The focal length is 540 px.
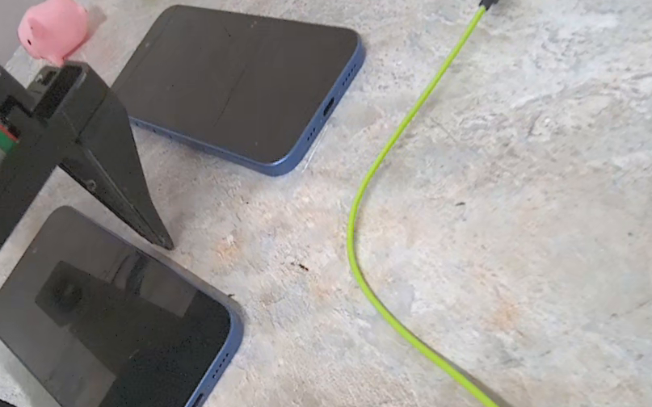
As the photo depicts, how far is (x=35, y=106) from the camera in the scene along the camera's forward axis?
19.1 centimetres

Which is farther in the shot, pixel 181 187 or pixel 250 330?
pixel 181 187

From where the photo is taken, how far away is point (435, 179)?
8.17 inches

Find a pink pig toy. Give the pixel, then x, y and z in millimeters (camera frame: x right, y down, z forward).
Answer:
(52, 26), at (-184, -107, 379)

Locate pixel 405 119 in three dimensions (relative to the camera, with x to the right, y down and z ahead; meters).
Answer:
(0.030, -0.028, 0.227)

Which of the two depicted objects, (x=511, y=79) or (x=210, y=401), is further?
(x=511, y=79)

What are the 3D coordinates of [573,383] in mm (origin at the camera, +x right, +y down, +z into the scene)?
(68, 47, 150)

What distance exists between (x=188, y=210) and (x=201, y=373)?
8.5 centimetres

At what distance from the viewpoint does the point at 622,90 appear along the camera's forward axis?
7.72 inches

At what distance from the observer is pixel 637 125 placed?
187 millimetres

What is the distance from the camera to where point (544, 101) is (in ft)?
0.679

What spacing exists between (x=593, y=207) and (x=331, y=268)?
0.087 metres

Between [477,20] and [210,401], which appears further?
[477,20]

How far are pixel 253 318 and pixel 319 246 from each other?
0.121 feet

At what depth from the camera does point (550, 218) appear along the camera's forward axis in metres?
0.180

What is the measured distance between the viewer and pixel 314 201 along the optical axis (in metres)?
0.227

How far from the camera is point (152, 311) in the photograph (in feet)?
0.740

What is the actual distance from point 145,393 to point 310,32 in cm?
17.0
